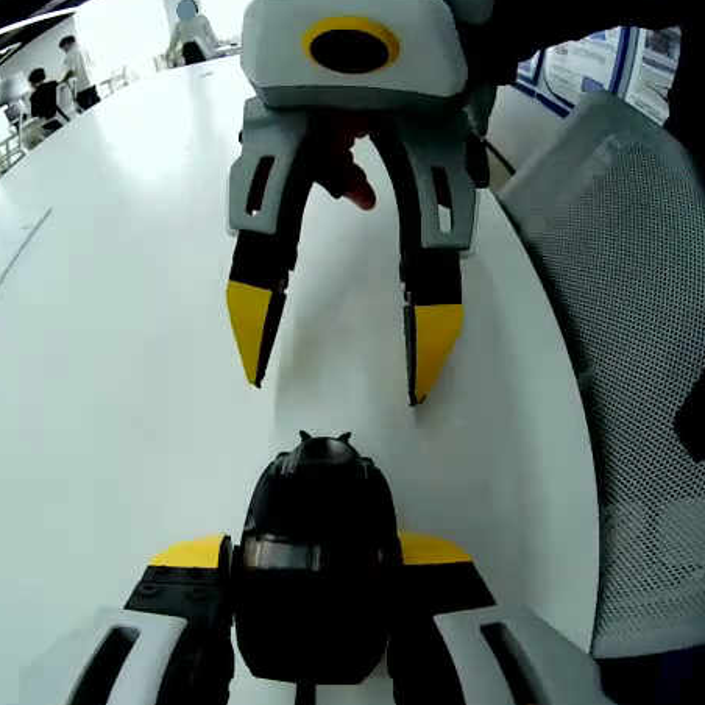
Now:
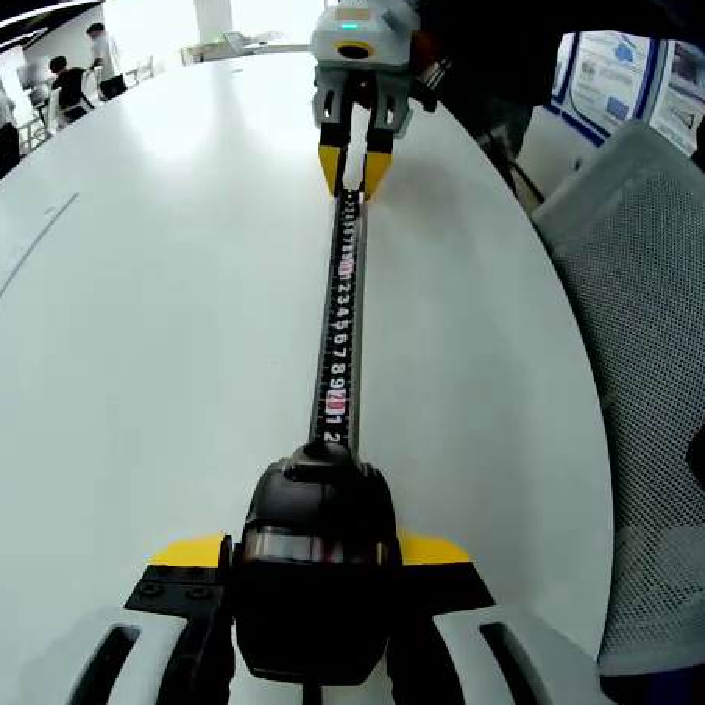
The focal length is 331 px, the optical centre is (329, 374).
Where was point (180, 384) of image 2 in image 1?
[161, 382]
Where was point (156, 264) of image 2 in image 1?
[135, 270]
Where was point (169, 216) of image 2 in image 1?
[146, 223]
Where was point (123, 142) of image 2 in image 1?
[101, 153]
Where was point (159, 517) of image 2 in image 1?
[147, 509]
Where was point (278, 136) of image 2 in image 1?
hidden
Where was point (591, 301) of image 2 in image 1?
[566, 278]
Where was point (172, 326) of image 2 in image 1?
[152, 329]
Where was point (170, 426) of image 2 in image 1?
[154, 422]
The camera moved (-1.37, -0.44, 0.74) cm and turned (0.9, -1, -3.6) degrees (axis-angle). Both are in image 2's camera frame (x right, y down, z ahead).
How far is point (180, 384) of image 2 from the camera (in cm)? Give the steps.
Match in image 1: (161, 382)
Lens distortion: too large to triangulate
Estimated depth ≈ 18.6 cm
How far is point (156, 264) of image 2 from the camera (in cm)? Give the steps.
Match in image 1: (135, 270)
Lens distortion: too large to triangulate
Estimated depth ≈ 23.8 cm
